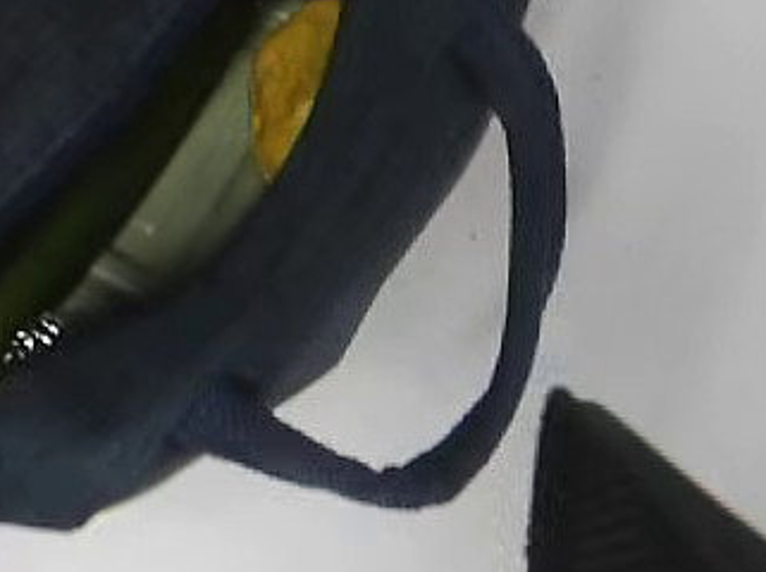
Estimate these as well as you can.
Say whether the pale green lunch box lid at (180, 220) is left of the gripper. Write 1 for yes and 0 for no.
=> 1
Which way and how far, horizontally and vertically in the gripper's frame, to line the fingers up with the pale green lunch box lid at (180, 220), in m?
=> Left 0.014 meters; down 0.026 meters
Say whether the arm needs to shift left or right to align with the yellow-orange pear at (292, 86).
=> Right
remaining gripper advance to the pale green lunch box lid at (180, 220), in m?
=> ~0.126 meters
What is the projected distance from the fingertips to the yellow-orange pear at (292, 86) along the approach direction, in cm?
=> ~14.2 centimeters
